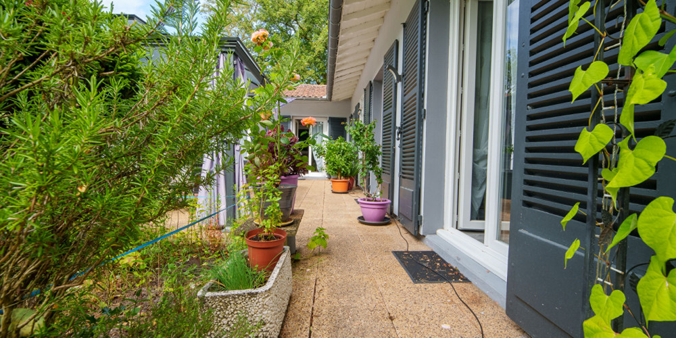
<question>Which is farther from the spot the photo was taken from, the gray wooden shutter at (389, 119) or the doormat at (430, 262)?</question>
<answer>gray wooden shutter</answer>
